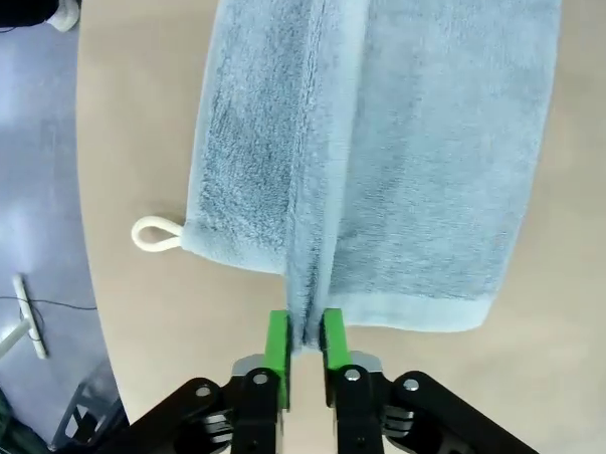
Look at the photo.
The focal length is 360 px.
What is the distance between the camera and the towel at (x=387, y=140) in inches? Approximately 6.7 inches.
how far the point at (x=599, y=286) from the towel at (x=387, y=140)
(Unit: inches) Approximately 7.5 inches.
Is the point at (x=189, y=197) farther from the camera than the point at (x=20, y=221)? No.
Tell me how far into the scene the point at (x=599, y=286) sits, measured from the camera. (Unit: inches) Approximately 7.7 inches.
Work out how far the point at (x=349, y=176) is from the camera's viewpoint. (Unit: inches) Approximately 6.9 inches.
